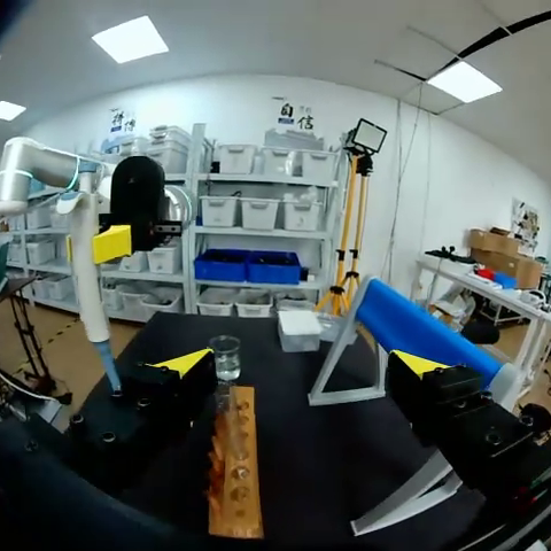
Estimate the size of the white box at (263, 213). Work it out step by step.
Real size ~ 24.8 cm
Edge pixels: (243, 213), (276, 214)
Size in pixels = sqrt((276 - 243)**2 + (214 - 213)**2) = 33 px
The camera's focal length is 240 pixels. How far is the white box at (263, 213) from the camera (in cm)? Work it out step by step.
Depth = focal length * real size / size in pixels = 240 * 24.8 / 33 = 180.4 cm
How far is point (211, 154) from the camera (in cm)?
201.2
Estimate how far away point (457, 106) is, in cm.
191.8
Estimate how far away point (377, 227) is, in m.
2.526
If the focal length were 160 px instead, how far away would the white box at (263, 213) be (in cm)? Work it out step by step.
Depth = focal length * real size / size in pixels = 160 * 24.8 / 33 = 120.2 cm
